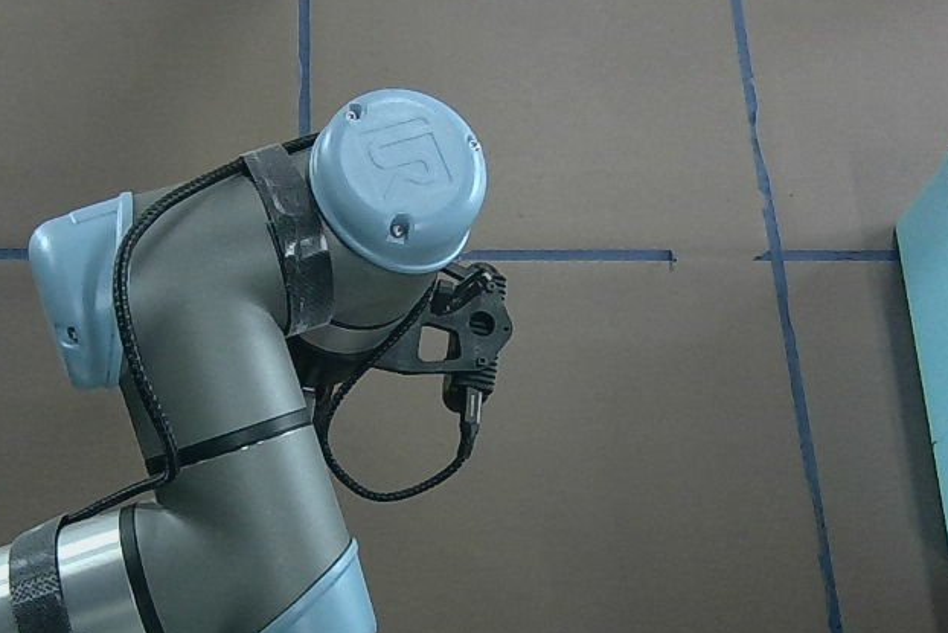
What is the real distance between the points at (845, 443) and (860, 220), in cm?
20.4
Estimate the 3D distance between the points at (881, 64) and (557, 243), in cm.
36.2
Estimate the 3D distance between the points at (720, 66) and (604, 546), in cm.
46.3
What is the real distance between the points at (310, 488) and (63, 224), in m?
0.149
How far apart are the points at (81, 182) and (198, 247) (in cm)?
52.5
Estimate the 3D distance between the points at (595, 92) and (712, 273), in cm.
20.1
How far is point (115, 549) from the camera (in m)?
0.439
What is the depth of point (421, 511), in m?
0.822
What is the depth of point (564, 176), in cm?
93.0
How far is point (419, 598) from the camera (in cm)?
79.6
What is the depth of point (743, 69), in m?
0.974
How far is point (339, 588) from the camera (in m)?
0.442
